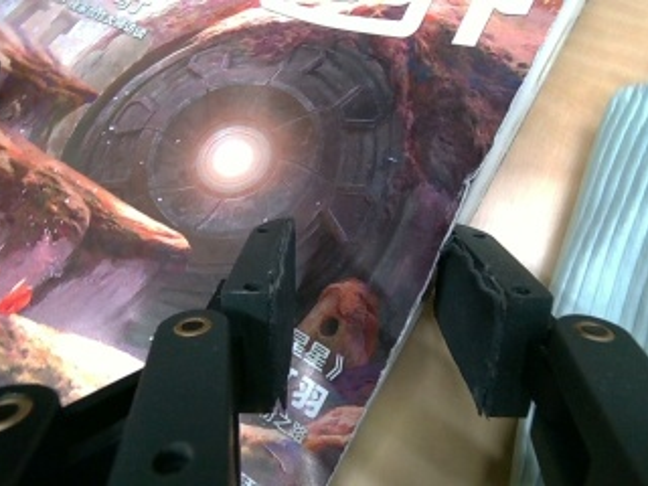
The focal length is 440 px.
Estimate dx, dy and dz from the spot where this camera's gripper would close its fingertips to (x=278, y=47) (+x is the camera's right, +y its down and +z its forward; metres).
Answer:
(-0.023, -0.059, 0.007)

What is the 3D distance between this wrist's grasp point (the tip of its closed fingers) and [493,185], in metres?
0.041

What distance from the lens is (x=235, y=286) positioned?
0.238ft

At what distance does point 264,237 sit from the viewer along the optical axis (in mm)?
88

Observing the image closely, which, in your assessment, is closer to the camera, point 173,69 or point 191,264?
point 191,264

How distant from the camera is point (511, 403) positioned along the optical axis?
0.073 m

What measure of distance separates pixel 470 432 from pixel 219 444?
74 mm

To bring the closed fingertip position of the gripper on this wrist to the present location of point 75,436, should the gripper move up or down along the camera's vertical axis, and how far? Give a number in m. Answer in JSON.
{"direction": "down", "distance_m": 0.020}

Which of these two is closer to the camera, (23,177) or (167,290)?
(167,290)

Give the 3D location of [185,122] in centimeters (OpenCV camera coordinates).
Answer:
(-3.7, -3.2, 11.7)

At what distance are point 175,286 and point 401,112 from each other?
0.066m

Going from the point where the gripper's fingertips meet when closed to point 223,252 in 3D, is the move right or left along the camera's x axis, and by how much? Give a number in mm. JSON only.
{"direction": "left", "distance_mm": 34}

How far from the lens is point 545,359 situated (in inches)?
2.65

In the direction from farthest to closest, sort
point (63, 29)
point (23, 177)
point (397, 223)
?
point (63, 29), point (23, 177), point (397, 223)

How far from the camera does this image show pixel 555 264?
110 millimetres

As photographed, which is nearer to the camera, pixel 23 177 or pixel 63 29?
pixel 23 177

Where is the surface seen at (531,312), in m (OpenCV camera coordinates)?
(0.032, 0.011, 0.068)

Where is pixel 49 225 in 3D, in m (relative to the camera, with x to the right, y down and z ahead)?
(-0.071, -0.004, 0.115)

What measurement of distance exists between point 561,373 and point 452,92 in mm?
67

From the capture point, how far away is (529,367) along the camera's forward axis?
7.0cm

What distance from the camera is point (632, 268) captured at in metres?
0.098

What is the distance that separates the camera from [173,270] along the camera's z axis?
0.337ft

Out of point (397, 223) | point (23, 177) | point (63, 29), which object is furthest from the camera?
point (63, 29)

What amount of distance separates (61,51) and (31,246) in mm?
67

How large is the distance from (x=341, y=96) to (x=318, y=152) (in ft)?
0.054

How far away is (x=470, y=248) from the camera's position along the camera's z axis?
83 mm

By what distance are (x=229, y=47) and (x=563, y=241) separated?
0.341ft
